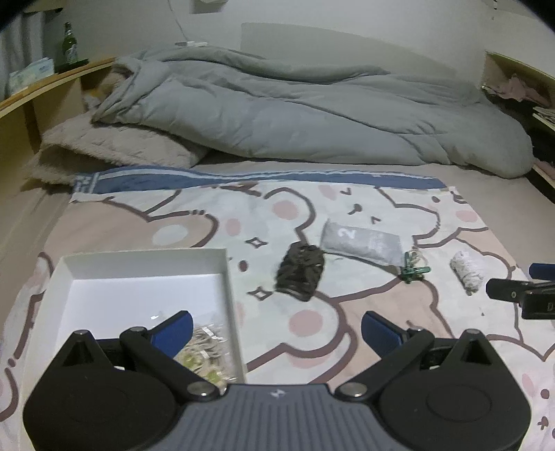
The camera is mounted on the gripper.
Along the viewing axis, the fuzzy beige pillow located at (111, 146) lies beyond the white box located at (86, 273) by 0.136 m.
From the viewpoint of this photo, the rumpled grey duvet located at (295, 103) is 0.664 m away.
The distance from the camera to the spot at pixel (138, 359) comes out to 0.073 m.
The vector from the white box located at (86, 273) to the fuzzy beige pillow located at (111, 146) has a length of 0.316 m.
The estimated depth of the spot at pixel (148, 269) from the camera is 0.350 m.
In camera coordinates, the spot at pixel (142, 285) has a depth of 0.346 m.
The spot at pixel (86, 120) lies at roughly 0.445 m from the camera.
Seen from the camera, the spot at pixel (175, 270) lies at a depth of 0.362 m.
